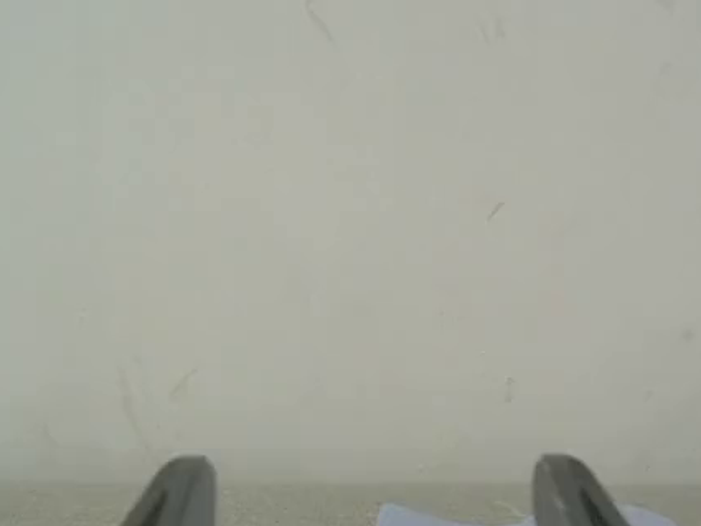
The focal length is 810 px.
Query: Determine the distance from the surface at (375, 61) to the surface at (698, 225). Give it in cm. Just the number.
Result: 24.2
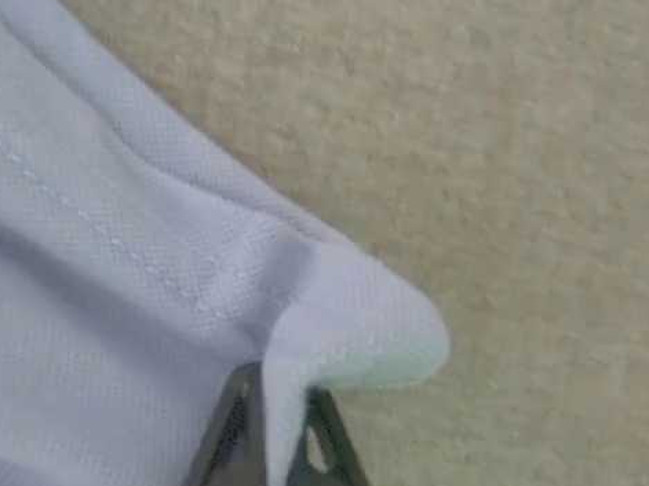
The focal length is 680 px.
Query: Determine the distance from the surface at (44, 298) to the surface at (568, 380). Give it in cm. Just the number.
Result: 9.6
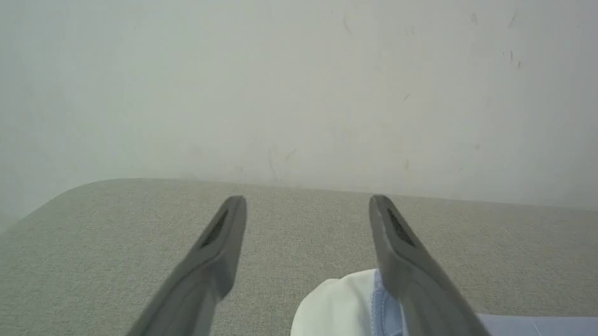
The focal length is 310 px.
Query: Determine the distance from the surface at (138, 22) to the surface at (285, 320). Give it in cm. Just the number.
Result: 52.2
